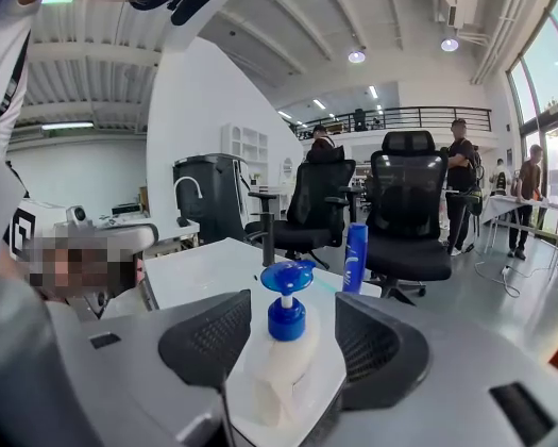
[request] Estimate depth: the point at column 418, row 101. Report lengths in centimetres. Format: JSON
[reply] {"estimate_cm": 326}
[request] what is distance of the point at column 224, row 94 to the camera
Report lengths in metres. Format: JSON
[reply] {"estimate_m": 2.37}
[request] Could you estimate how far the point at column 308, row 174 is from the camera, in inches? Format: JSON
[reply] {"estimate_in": 52}
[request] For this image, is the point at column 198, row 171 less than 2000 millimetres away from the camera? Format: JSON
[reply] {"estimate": true}
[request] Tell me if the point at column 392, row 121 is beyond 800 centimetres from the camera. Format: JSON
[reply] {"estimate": false}
